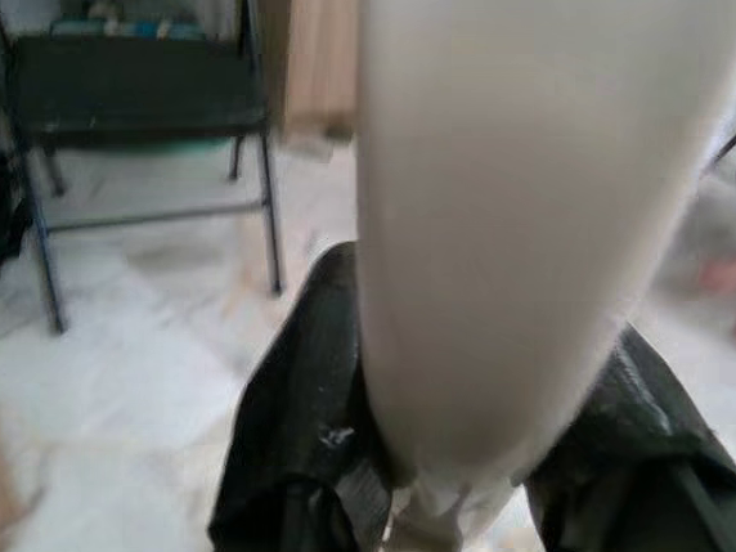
Does the camera see pixel (735, 43) at a greater distance than pixel (264, 287)? Nope.
Guess how far pixel (216, 110) is from the lens. Measure in inches. 31.8
Roughly how far is pixel (8, 463) from pixel (264, 287) in the actual scene? Measure in inches. 20.6
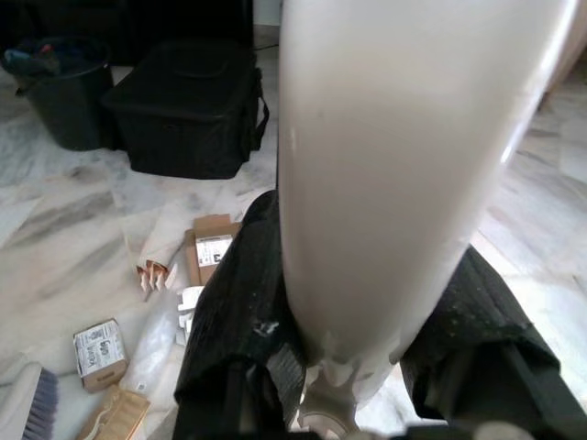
Does the camera see pixel (72, 251) at a greater distance than pixel (496, 133)? Yep.
Guess how far pixel (33, 229) is from the lens. Measure in inches. 39.7
Roughly how far is pixel (496, 133) from pixel (363, 357) in the actual scene? Measure in inches. 1.7
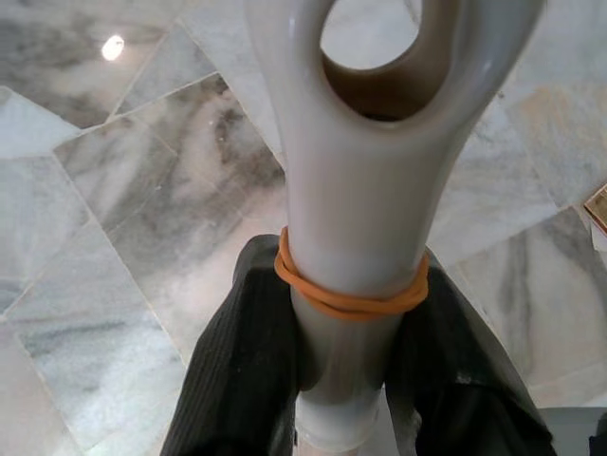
Does the camera see pixel (219, 256) at a greater distance than pixel (401, 191)? Yep.
Guess how far pixel (314, 437) is from the lens. Measure in inches. 3.5
Roughly how far is pixel (314, 437) from pixel (380, 284) in the actual scene? Measure in inches. 1.9
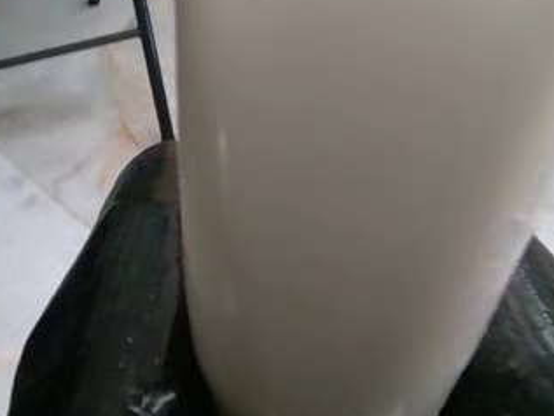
Guess how far pixel (484, 18) is from the lens. Measure in inches. 2.4
Roughly how far is pixel (149, 114) from pixel (484, 18) in the actual scene? Measure in inches. 43.7
